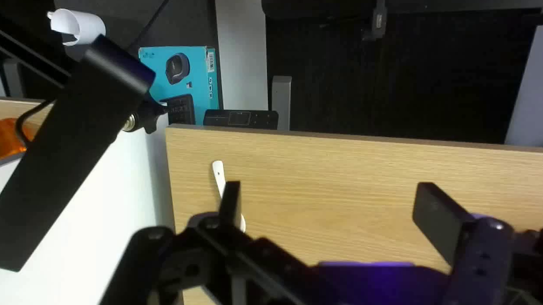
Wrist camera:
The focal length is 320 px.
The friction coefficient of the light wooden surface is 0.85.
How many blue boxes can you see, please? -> There is one blue box.
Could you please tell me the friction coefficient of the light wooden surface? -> It is 0.85.
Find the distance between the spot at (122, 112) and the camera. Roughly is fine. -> Roughly 178 mm.
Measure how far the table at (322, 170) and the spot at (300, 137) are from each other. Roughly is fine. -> Roughly 65 mm.
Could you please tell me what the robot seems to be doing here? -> The gripper appears to be reaching toward a thin white utensil-like object on the wooden surface, perhaps to pick it up.
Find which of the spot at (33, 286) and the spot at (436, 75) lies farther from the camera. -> The spot at (436, 75).
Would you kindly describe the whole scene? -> A black gripper with two open fingers is held over a light wooden surface, with a slim white object lying near its left finger. Beyond the surface's far edge are a blue box with a picture of a dark device on it and some black items, against a dark background. A white surface and a long black bar are on the left.
